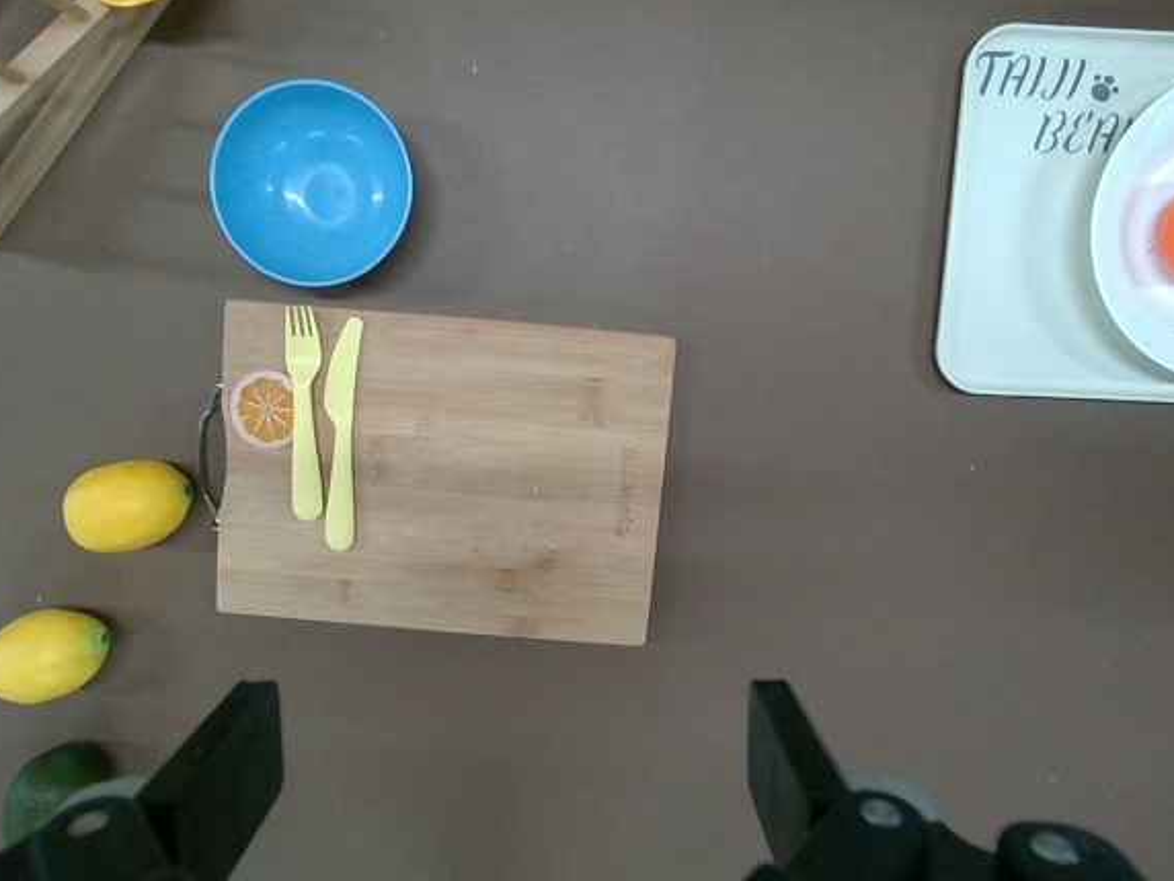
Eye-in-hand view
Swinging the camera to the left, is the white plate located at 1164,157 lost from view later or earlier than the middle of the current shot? earlier
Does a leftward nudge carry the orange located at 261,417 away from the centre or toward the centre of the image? away from the centre
